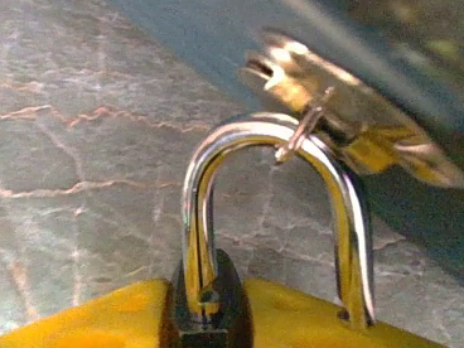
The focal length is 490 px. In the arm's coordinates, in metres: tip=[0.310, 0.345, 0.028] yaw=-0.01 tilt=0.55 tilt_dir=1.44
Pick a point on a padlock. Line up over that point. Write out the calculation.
Padlock: at (201, 235)
Where the gripper would land: (210, 302)
Offset right in the picture ≈ -0.003 m
Offset up in the picture ≈ 0.015 m
Picture right, in the arm's axes = (cos(yaw), sin(yaw)) = (cos(-0.01), sin(-0.01)) = (1.000, -0.010)
Picture up, in the arm's axes = (-sin(yaw), cos(yaw)) = (0.010, 1.000)
Move = offset right * picture right + offset up * picture up = -0.003 * (1.000, -0.010) + 0.015 * (0.010, 1.000) = (-0.003, 0.015) m
New position = tip + move = (0.310, 0.345) + (-0.003, 0.015) = (0.307, 0.360) m
Distance to move = sqrt((-0.003)^2 + 0.015^2) = 0.015 m
Already lined up (within 0.02 m)? 0.015 < 0.02, so yes
